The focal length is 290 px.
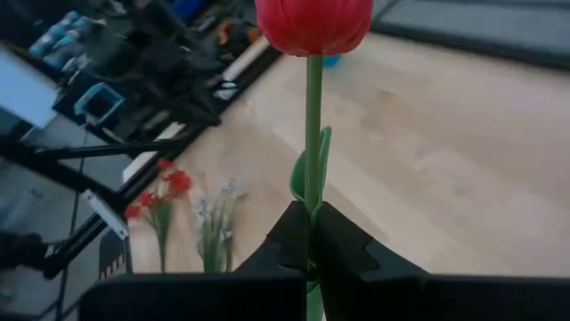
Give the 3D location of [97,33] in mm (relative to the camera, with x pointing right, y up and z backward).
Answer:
(-291, 199, -439)

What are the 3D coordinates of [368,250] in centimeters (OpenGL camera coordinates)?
(1.9, -2.1, -6.8)

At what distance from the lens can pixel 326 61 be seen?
62.1cm

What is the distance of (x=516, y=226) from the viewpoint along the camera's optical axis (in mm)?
307

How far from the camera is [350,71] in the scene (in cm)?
59.6

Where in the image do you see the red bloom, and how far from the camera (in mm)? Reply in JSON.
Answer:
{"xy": [313, 25], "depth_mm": 84}

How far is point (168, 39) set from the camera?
18.73 inches

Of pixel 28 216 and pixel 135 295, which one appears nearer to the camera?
pixel 135 295

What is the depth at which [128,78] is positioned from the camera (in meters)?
0.44

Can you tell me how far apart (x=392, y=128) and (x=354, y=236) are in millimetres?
421

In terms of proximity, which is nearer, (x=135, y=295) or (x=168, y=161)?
(x=135, y=295)

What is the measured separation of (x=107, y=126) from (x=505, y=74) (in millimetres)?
2959

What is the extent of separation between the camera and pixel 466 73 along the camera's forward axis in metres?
0.45

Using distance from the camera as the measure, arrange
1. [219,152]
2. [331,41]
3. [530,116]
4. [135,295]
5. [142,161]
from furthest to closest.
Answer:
[142,161] → [219,152] → [530,116] → [331,41] → [135,295]

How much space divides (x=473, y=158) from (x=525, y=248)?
121mm

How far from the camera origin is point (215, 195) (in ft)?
1.96

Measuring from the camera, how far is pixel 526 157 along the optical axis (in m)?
0.34

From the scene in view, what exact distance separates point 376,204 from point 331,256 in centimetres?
35.0
